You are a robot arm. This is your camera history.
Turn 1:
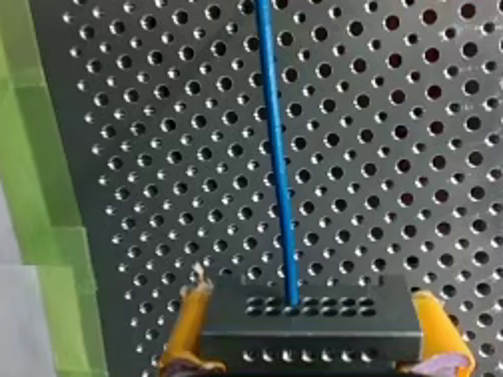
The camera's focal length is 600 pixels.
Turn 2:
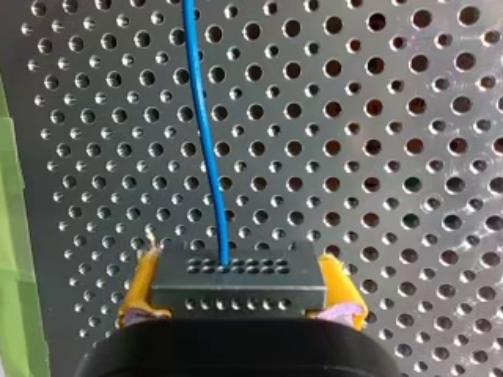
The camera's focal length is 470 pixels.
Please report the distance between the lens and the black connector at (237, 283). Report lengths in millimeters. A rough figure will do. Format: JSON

{"answer_mm": 110}

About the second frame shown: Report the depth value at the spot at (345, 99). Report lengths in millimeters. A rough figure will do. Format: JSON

{"answer_mm": 244}

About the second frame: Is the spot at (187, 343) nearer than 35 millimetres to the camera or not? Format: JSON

{"answer": false}

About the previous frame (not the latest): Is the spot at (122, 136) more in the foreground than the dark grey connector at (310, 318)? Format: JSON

{"answer": false}

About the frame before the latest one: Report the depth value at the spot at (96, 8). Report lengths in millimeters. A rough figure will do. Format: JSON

{"answer_mm": 375}

